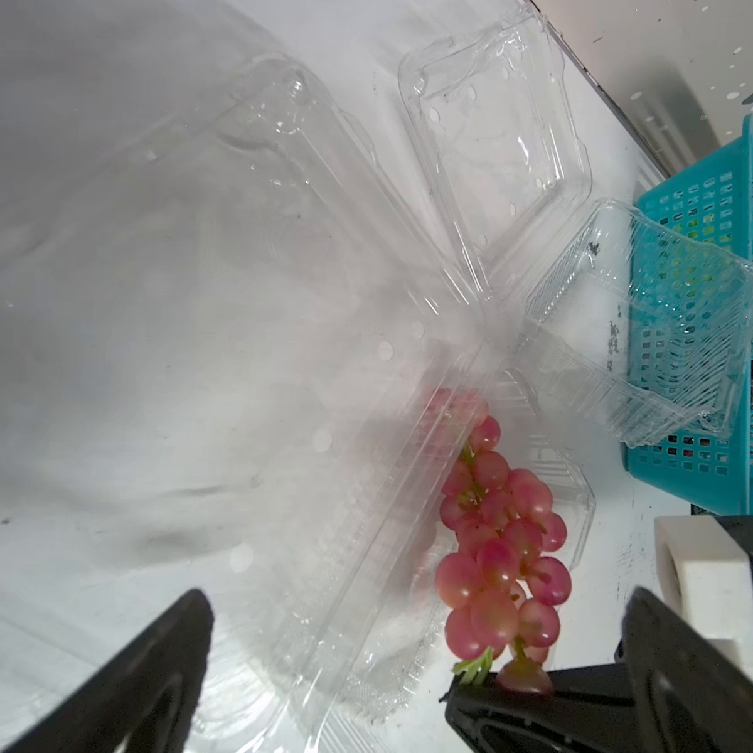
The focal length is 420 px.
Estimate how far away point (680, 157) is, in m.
0.568
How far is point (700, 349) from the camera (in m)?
0.364
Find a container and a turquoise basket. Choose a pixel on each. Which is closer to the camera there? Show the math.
Container: pixel (548, 246), depth ~ 33.4 cm
Turquoise basket: pixel (720, 202), depth ~ 37.8 cm
Depths: 33.4 < 37.8
Closer to the camera: container
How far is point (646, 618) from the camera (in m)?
0.087
